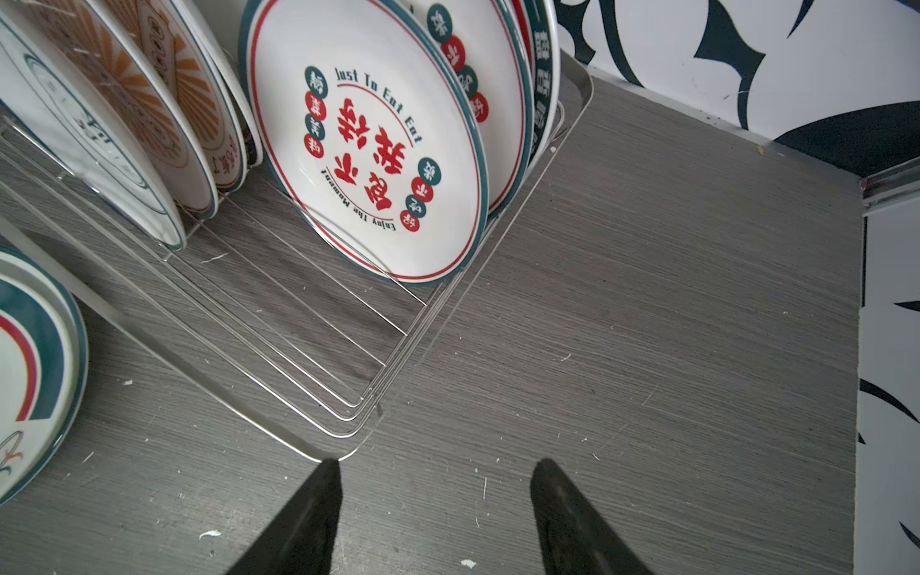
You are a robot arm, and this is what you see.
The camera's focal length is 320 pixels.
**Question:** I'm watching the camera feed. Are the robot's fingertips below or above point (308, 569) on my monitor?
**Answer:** above

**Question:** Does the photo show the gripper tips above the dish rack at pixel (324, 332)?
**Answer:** no

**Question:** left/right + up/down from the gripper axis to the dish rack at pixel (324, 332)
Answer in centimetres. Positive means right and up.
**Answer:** [-10.4, -7.8]

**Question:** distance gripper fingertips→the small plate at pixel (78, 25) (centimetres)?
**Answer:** 29.5

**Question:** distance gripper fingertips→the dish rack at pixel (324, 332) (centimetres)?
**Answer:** 22.9

